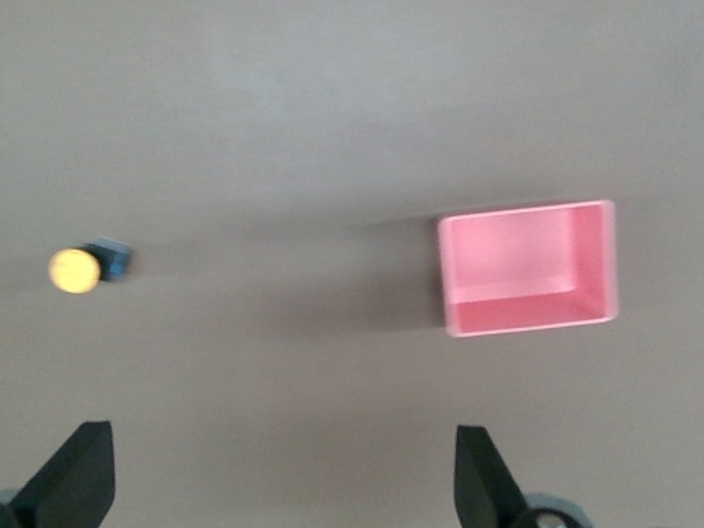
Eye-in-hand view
lateral delta fingertips to the yellow button at pixel (75, 271)
In centimetres, please. No need to be exact. Digits only. Positive means left.
Answer: 20
find the forward offset of the yellow button at pixel (75, 271) from the fingertips along the gripper's pointing direction
In centimetres, please. No need to be exact. Digits only.
Answer: 34
